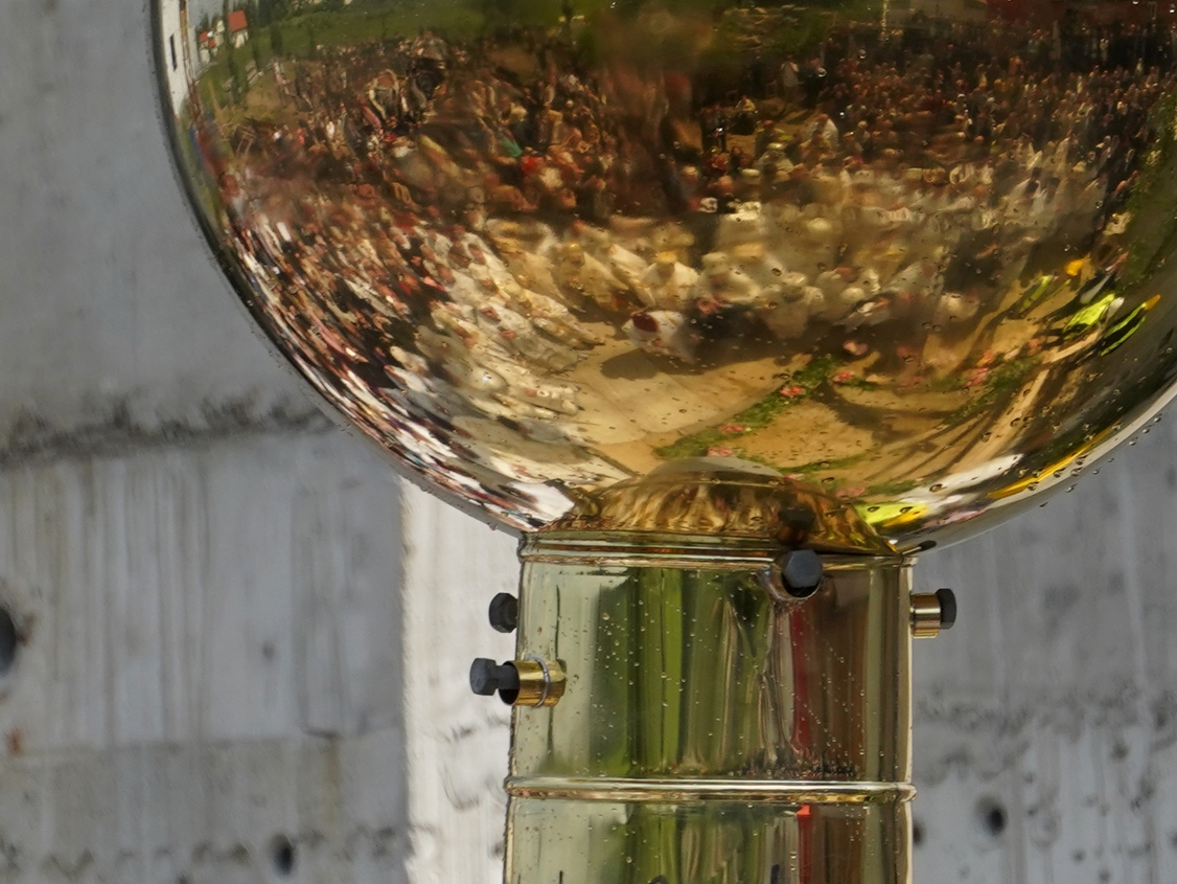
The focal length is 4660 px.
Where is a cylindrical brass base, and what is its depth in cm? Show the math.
Position in the image: (710, 725)
Edge pixels: (517, 708), (906, 758)
Apparent size = sqrt((906 - 517)^2 + (758 - 708)^2) = 392 px
True size: about 15.2 cm
Depth = focal length * true size / apparent size = 4660 * 15.2 / 392 = 180.7 cm
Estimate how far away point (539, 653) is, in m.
1.820
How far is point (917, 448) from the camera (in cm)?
177.6
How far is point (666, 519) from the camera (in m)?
1.804
